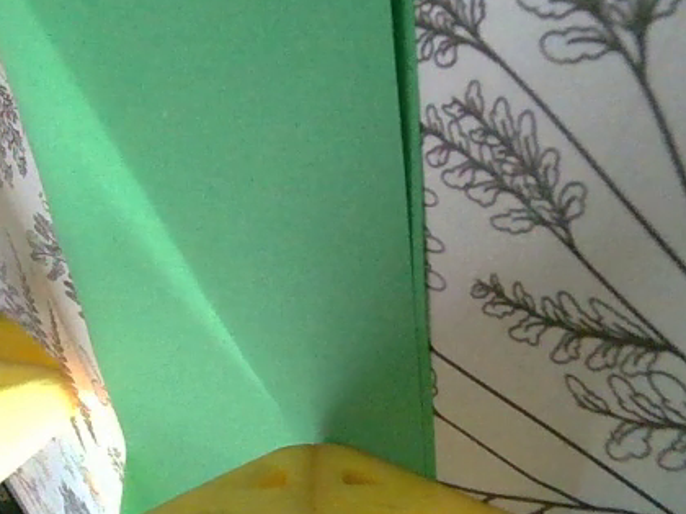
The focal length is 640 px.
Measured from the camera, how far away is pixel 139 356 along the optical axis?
0.133 m

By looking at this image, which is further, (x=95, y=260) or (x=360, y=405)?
(x=95, y=260)

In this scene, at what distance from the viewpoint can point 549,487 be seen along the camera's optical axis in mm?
65

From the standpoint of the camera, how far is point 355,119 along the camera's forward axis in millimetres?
64

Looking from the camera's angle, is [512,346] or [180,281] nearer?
[512,346]

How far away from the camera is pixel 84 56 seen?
0.102 metres

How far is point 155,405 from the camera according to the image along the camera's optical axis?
135 millimetres

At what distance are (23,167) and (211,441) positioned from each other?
84 mm

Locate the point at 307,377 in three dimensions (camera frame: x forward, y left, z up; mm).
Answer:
(88, 5, -17)

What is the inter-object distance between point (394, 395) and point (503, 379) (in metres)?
0.016

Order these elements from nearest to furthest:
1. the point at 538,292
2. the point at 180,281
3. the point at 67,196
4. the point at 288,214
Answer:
1. the point at 538,292
2. the point at 288,214
3. the point at 180,281
4. the point at 67,196

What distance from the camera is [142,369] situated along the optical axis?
133mm

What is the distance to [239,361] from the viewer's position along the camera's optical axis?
101 millimetres

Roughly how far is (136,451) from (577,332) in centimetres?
13.1

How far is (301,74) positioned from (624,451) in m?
0.047

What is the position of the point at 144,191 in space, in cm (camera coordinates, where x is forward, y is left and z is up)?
(10.3, 3.3, 1.1)

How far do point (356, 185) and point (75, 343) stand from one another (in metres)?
0.134

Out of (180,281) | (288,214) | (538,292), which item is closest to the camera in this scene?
(538,292)

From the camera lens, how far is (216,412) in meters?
0.115

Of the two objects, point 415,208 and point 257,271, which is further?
point 257,271

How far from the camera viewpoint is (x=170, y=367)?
122 mm

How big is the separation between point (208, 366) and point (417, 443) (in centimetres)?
4.6

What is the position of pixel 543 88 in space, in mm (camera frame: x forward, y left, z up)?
(50, -15, 13)
